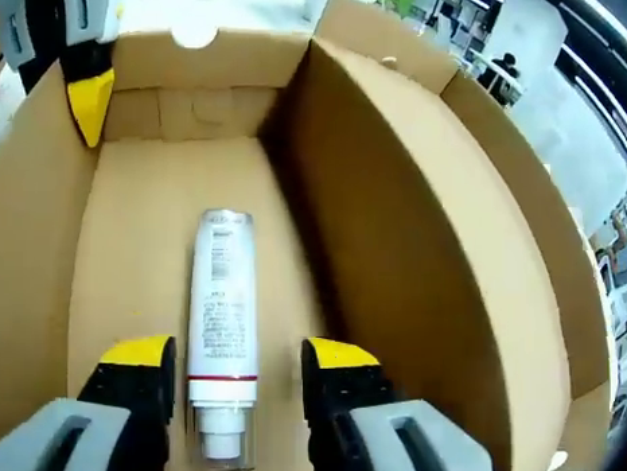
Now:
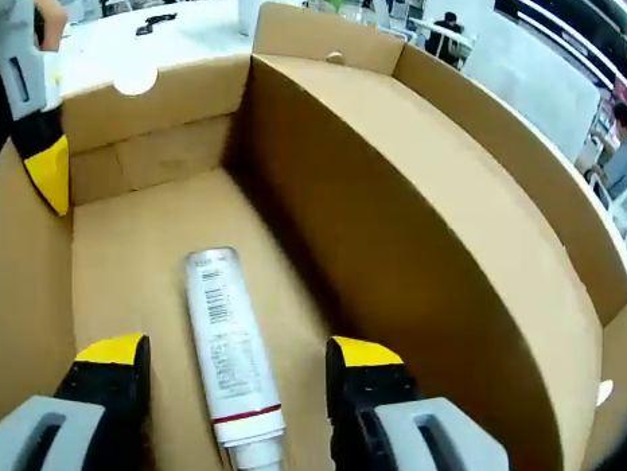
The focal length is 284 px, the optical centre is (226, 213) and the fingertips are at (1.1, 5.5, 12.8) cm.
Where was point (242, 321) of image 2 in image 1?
[241, 284]
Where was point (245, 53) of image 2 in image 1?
[305, 34]
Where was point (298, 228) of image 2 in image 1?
[314, 209]
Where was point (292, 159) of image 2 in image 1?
[327, 145]
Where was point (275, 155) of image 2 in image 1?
[310, 137]
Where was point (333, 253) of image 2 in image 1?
[341, 240]
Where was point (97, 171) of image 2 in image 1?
[135, 112]
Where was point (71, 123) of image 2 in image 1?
[122, 60]
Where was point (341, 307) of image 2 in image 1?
[337, 292]
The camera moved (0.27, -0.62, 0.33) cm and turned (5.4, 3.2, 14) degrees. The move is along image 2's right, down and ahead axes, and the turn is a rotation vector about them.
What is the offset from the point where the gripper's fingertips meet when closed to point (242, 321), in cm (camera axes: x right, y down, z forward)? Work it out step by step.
Match in image 1: (241, 284)
Lens distortion: too large to triangulate
Depth ≈ 11.1 cm
Right of the camera ≈ 0.7 cm
Down from the camera ≈ 4.4 cm
Offset = (right, down, depth) - fingertips = (0.7, 4.4, 11.1) - (1.1, 5.5, 12.8) = (-0.4, -1.1, -1.7) cm
If I closed now, would that point be between the fingertips? maybe
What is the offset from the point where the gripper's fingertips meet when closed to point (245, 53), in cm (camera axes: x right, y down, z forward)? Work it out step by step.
Match in image 1: (305, 34)
Lens distortion: too large to triangulate
Depth ≈ 16.8 cm
Right of the camera ≈ 1.3 cm
Down from the camera ≈ -10.7 cm
Offset = (right, down, depth) - fingertips = (1.3, -10.7, 16.8) - (1.1, 5.5, 12.8) = (0.2, -16.2, 4.0) cm
If I closed now, would that point be between the fingertips? no
